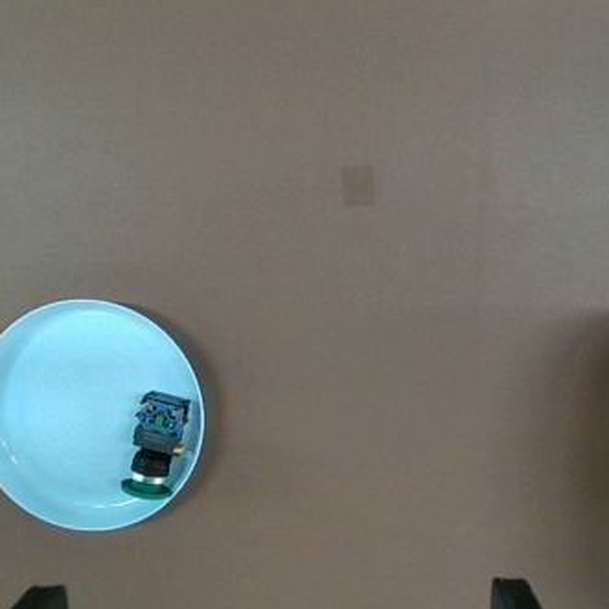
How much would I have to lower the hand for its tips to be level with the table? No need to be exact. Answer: 40 centimeters.
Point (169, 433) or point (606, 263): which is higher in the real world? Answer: Point (169, 433).
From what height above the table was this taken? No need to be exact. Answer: 56 centimeters.
